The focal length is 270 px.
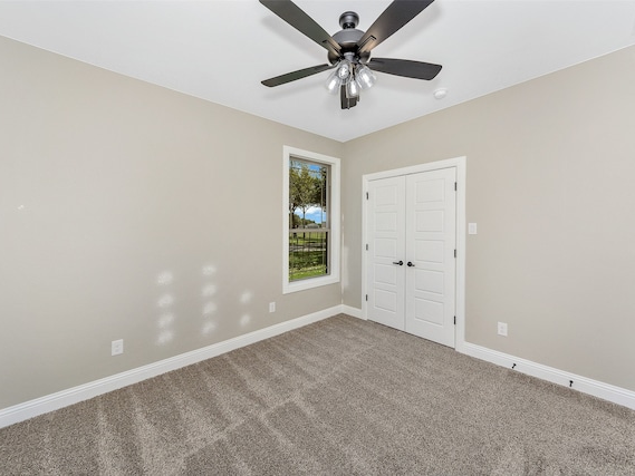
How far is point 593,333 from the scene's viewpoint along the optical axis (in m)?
2.10

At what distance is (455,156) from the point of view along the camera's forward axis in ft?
9.54

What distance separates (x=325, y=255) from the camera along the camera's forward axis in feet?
13.9

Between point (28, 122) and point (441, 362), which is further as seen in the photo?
point (441, 362)

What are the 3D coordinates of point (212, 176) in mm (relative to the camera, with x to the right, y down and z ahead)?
(-1121, -660, 2905)

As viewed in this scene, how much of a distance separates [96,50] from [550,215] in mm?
3963

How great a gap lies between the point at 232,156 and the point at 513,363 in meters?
3.60

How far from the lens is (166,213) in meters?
2.62

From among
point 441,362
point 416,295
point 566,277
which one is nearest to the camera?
point 566,277

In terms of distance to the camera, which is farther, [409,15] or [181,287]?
[181,287]

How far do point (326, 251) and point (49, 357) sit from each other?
3.15 meters

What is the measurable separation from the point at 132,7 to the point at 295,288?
3.01m

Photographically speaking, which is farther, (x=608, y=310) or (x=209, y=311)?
(x=209, y=311)

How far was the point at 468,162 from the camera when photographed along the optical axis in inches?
111

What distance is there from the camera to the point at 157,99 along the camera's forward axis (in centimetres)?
256

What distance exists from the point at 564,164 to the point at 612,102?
516 millimetres

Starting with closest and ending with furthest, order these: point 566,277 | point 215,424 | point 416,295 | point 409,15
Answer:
point 409,15
point 215,424
point 566,277
point 416,295

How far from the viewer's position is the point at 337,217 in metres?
4.18

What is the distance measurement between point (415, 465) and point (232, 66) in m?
3.13

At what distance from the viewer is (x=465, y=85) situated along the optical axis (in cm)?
249

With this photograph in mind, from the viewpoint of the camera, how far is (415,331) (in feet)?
10.8

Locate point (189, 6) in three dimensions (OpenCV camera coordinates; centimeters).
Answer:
(-78, -143, 167)

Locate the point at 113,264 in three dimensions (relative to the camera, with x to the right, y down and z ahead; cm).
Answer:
(-175, 23, 235)
